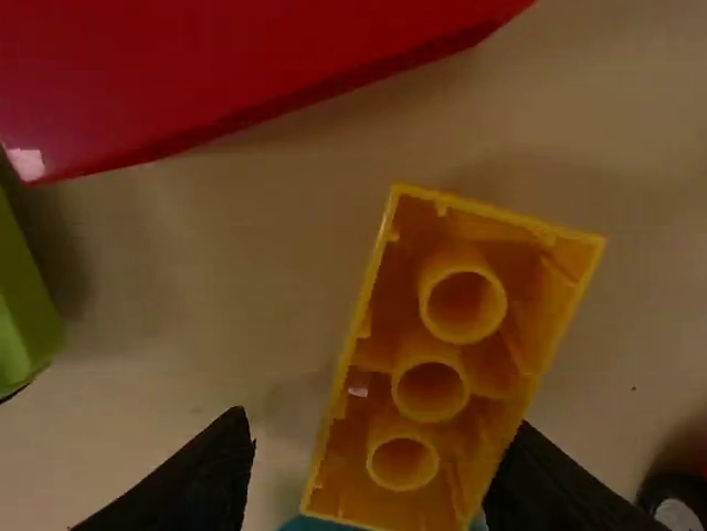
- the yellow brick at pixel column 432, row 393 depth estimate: 0.078 m
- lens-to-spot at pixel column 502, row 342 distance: 0.077 m
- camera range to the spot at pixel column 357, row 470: 0.089 m
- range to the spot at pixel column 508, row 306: 0.079 m
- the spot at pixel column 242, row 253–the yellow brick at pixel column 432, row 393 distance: 0.048 m
